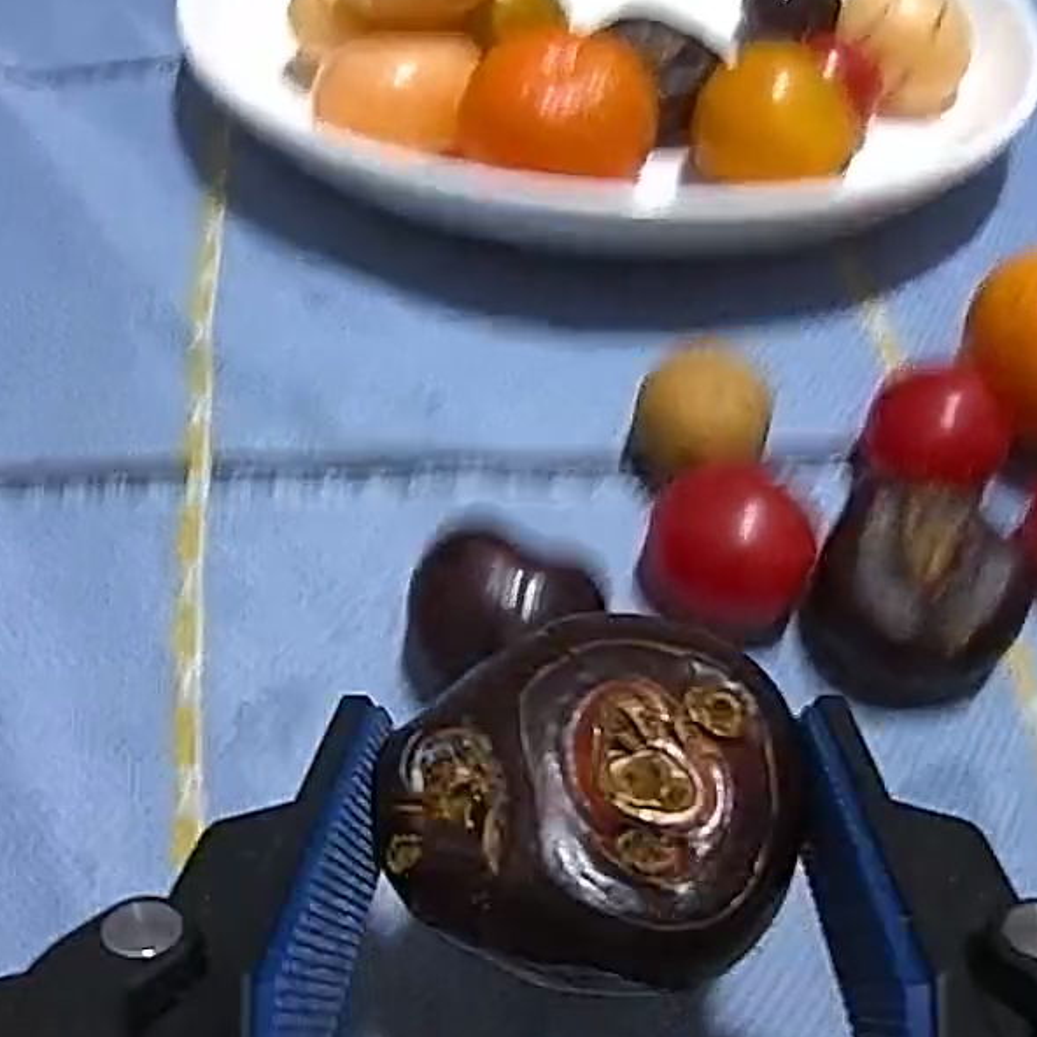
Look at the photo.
How does the dark brown round fruit seen at (594, 811) compare with the tan fruit seen at (703, 409) in distance from the camera? Answer closer or farther. Return JSON. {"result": "closer"}
Moving the dark brown round fruit seen at (594, 811) toward the tan fruit seen at (703, 409): up or down, as seen in the picture? Return JSON. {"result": "up"}
width of the dark brown round fruit seen at (594, 811) more than 2.4 cm? Return JSON. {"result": true}
which direction does the tan fruit seen at (703, 409) have to move sideways to be centered in the pic? Return JSON. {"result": "left"}
